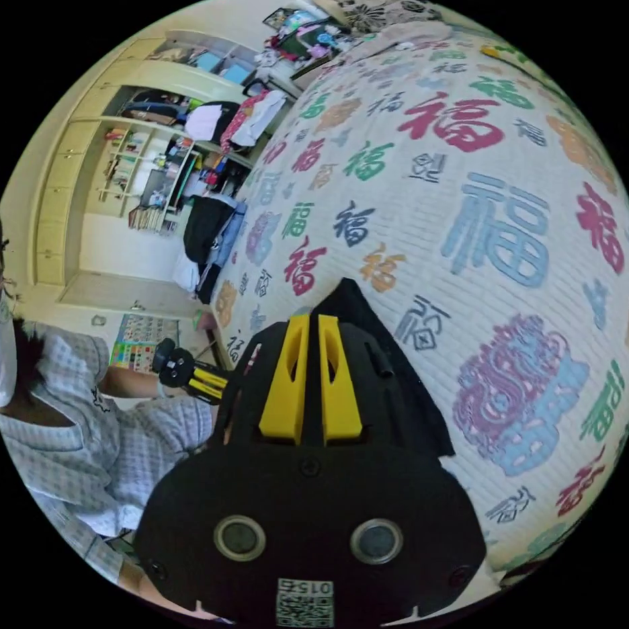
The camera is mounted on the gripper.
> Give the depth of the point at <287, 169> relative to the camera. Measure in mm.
436mm
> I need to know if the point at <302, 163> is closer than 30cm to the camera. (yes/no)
no
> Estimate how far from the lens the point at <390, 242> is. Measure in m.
0.22m
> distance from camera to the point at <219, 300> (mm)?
639mm
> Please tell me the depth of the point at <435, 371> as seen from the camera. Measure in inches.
7in
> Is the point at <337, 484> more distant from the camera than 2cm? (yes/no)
yes
